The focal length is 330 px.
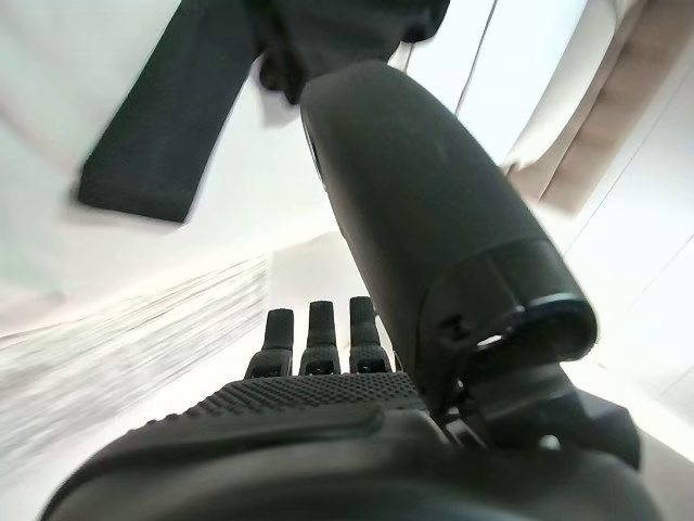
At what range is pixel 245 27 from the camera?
12.23 inches

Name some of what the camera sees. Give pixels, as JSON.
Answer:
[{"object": "pale beige bed cover", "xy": [65, 129]}, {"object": "black fabric garment", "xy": [195, 98]}]
